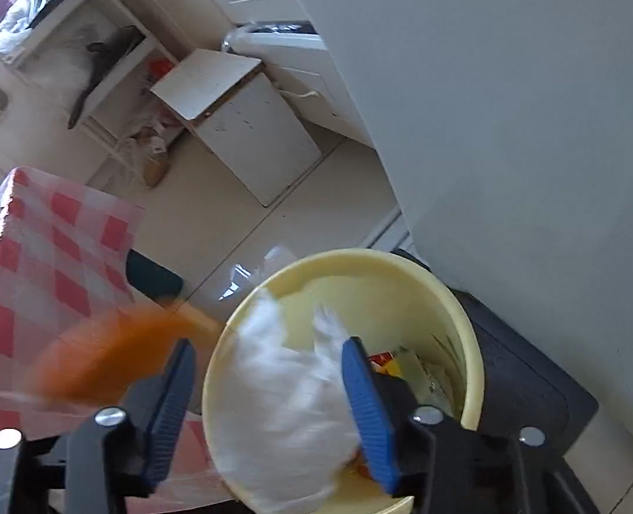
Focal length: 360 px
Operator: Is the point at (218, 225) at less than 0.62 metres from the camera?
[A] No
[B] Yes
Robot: [A]
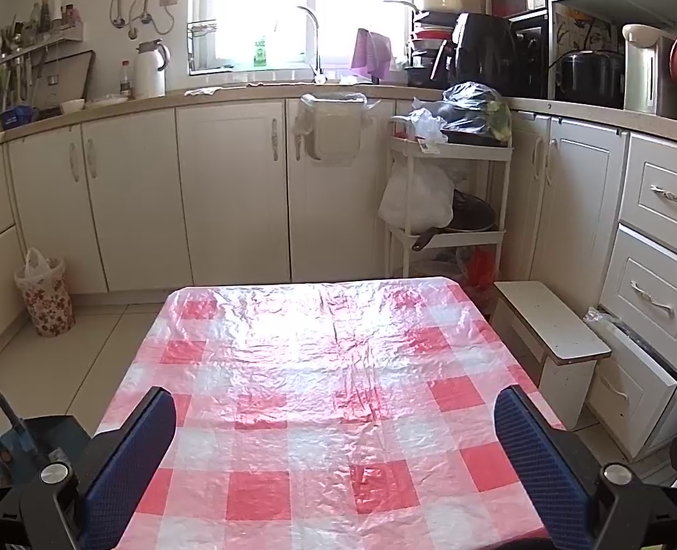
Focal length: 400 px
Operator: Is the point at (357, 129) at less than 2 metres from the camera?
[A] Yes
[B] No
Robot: [A]
